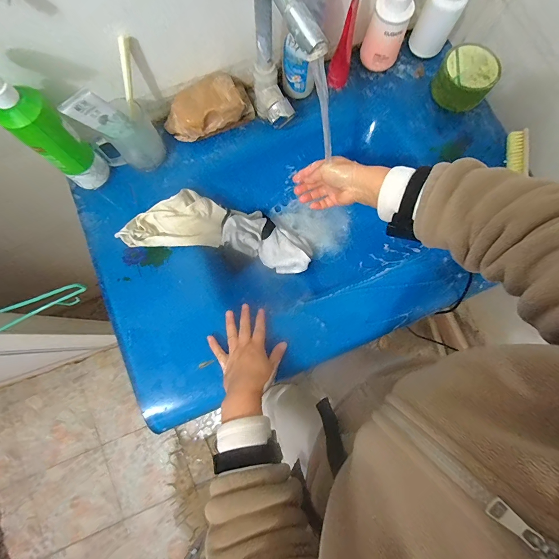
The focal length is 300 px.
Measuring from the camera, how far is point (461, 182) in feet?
1.128

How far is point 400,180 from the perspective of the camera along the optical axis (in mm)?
398

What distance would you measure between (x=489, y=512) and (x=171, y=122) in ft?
2.076

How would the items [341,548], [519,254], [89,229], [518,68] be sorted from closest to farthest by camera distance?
[341,548] < [519,254] < [89,229] < [518,68]

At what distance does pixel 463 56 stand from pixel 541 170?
32.3 centimetres

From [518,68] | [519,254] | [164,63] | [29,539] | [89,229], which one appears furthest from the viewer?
[29,539]

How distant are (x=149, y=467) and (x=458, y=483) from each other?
51.41 inches

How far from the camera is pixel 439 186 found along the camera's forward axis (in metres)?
0.355

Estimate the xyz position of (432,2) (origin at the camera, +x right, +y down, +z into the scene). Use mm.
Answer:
(253, -459, 502)

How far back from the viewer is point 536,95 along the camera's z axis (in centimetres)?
58.5

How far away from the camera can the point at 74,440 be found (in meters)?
1.183

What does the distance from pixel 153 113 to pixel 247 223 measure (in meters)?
0.253

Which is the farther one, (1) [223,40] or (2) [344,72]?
(2) [344,72]

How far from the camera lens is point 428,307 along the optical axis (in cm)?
52.3

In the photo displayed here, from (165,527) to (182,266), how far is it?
1164mm

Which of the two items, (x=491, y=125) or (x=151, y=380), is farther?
(x=491, y=125)

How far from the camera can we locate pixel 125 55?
41.9 cm

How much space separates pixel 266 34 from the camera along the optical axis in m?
0.426

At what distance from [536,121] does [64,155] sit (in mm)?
869

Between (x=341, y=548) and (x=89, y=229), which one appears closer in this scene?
(x=341, y=548)

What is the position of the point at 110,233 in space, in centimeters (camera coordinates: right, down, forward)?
(-29.6, -8.1, 53.3)

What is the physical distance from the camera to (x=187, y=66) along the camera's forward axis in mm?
492

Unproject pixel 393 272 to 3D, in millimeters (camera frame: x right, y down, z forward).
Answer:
(199, -13, 532)
